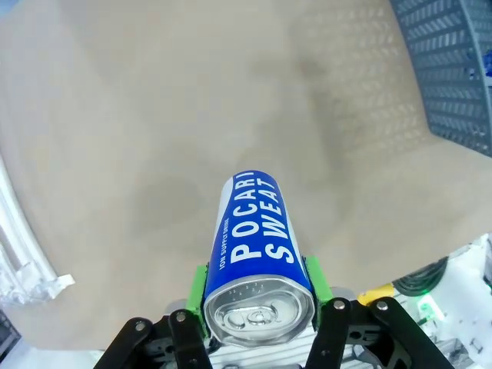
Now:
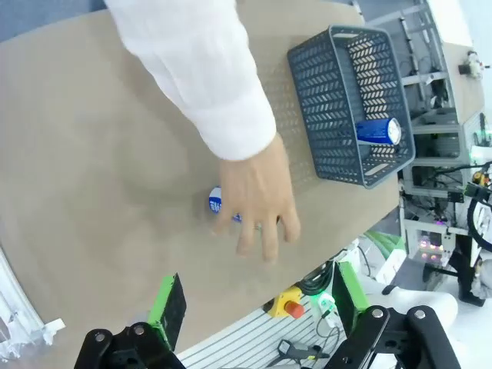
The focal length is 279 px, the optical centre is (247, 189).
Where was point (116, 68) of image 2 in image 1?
[87, 19]
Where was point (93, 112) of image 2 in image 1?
[68, 68]
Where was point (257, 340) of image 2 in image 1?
hidden
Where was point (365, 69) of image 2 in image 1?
out of view
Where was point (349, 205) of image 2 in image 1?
[403, 180]
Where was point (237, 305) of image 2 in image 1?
hidden
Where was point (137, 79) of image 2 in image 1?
[108, 26]
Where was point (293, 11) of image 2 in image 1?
out of view
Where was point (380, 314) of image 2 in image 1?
on the gripper
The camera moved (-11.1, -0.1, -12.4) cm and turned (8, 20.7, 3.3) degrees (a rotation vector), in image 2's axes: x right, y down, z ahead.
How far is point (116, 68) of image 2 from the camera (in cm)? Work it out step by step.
In image 1: (87, 19)
Lens distortion: too large to triangulate
Depth by eye ~ 31.3 cm
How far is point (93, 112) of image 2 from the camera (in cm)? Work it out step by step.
In image 1: (68, 68)
Lens distortion: too large to triangulate
Depth by eye ~ 31.3 cm
